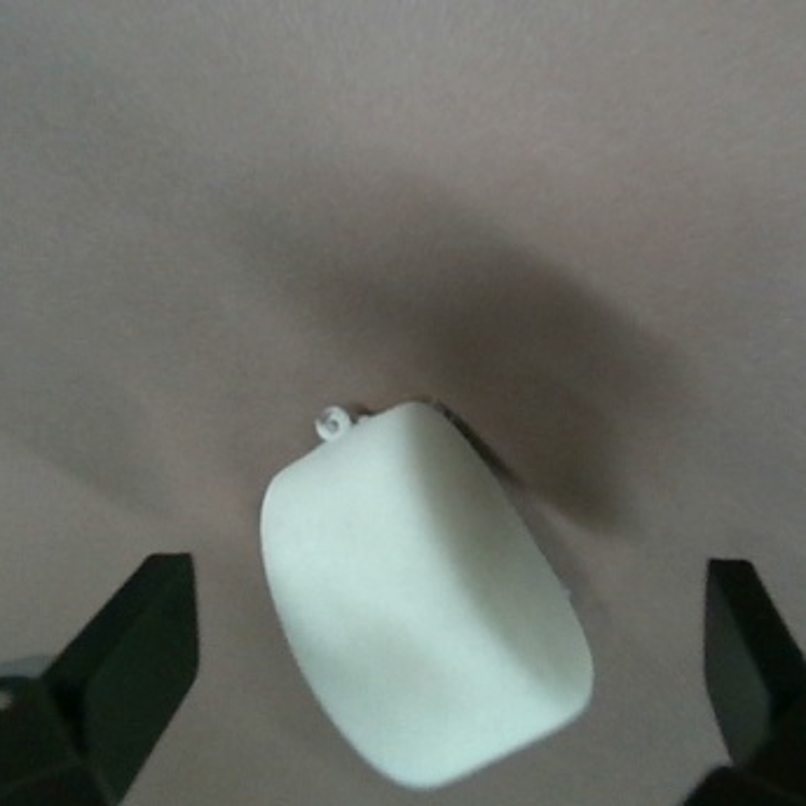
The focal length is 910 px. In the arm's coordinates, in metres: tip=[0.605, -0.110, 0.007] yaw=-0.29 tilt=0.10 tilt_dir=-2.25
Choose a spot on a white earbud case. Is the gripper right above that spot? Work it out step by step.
White earbud case: pixel (422, 624)
Where the gripper would land: (449, 615)
Error right in the image ≈ -0.002 m
Error up in the image ≈ 0.010 m
Image right, in the arm's axes = (cos(yaw), sin(yaw)) = (cos(-0.29), sin(-0.29)) = (0.958, -0.286)
Image up, in the arm's axes = (-sin(yaw), cos(yaw)) = (0.286, 0.958)
Move = error right × image right + error up × image up = -0.002 × (0.958, -0.286) + 0.010 × (0.286, 0.958) = (0.001, 0.010) m
Target = tip + move = (0.605, -0.110) + (0.001, 0.010) = (0.606, -0.100) m
Length of the move = √(0.001² + 0.010²) = 0.010 m
Lined up (within 0.02 m)? 0.010 < 0.02, so yes
